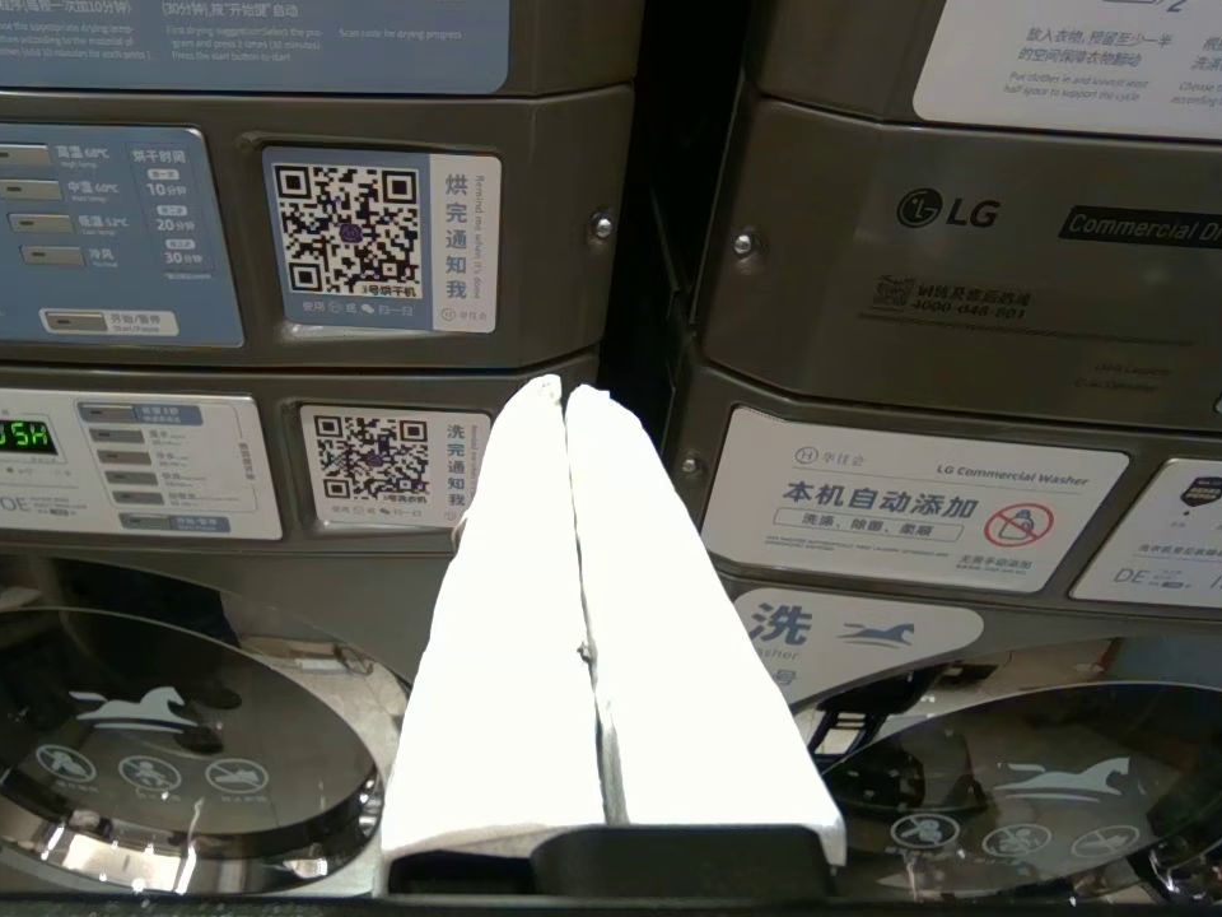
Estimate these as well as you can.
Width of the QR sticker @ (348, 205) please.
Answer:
Width-wise, the QR sticker @ (348, 205) comes in at 6.2 cm.
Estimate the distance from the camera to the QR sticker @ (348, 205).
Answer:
In this image, the depth of the QR sticker @ (348, 205) is roughly 35.6 cm.
